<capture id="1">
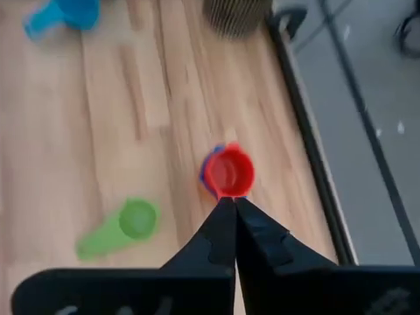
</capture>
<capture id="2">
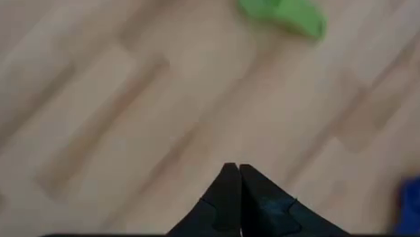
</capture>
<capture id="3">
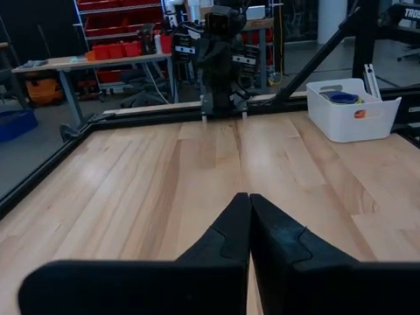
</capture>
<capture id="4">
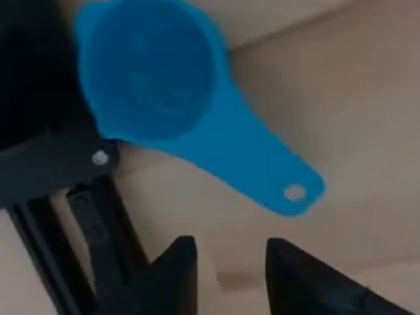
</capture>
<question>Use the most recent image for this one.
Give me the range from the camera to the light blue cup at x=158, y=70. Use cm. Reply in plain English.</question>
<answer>Looks like 21.8cm.</answer>
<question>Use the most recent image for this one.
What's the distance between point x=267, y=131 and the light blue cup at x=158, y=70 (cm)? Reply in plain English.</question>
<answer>6.4cm or so.</answer>
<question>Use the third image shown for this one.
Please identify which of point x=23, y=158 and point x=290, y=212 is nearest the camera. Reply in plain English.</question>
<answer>That would be point x=290, y=212.</answer>
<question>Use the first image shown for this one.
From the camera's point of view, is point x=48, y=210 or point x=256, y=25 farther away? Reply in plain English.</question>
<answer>Point x=256, y=25, I'd say.</answer>
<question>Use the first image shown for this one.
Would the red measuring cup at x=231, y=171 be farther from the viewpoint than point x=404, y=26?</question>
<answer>No.</answer>
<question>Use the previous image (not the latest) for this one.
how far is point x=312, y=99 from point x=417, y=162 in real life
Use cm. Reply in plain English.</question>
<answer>Looks like 26.1cm.</answer>
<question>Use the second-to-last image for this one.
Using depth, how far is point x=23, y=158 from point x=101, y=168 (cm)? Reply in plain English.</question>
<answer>Estimated: 272.0cm.</answer>
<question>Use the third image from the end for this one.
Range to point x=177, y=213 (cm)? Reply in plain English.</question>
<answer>34.4cm or so.</answer>
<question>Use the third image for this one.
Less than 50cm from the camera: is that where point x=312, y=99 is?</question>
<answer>No.</answer>
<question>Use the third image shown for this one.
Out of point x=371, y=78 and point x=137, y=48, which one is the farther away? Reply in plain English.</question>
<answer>Point x=137, y=48, it's more distant.</answer>
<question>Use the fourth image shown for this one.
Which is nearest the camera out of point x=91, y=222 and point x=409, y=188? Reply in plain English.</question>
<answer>Should be point x=409, y=188.</answer>
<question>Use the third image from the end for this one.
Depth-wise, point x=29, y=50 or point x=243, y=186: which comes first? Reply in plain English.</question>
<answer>Point x=243, y=186.</answer>
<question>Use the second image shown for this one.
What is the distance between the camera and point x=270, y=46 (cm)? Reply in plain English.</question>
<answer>36.4cm, roughly.</answer>
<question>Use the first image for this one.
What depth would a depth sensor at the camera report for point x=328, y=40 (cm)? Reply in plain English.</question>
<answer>It's about 192.7cm away.</answer>
